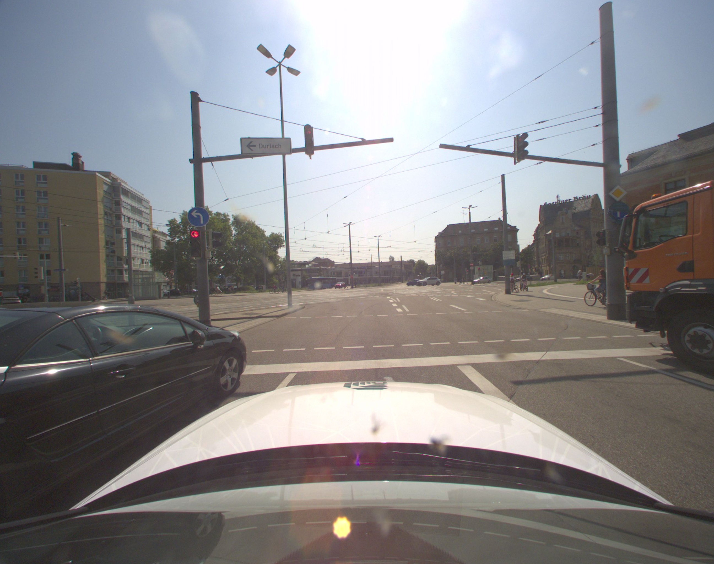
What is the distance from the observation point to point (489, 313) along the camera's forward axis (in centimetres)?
1202

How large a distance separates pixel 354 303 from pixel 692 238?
1560cm

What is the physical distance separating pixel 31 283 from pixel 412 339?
6935 centimetres

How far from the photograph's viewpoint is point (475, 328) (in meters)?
8.37

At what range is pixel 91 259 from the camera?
47.8 meters

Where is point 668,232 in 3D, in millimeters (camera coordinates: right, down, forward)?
(5344, -824, 4657)

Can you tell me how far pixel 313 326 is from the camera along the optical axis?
30.8 ft

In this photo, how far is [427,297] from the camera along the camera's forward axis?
23063mm

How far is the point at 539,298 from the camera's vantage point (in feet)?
57.2

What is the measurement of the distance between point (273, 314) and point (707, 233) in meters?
12.5

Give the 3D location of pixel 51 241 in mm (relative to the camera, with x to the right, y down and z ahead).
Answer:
(-53850, -6708, 46350)

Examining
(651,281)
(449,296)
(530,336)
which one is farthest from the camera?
(449,296)

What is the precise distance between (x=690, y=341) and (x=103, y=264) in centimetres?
6976

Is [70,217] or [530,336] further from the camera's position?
[70,217]

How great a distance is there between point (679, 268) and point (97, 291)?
6872 centimetres

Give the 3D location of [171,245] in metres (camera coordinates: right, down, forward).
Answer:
(-40.80, -7.39, 57.16)

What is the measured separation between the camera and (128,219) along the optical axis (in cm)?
5568

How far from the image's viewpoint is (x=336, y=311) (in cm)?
1417

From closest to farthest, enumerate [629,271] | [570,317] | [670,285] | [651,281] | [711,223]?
1. [711,223]
2. [670,285]
3. [651,281]
4. [629,271]
5. [570,317]

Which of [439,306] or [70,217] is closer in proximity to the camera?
[439,306]

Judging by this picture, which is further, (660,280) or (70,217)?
(70,217)

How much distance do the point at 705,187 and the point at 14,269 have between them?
75.7 metres

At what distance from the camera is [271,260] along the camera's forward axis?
73679mm
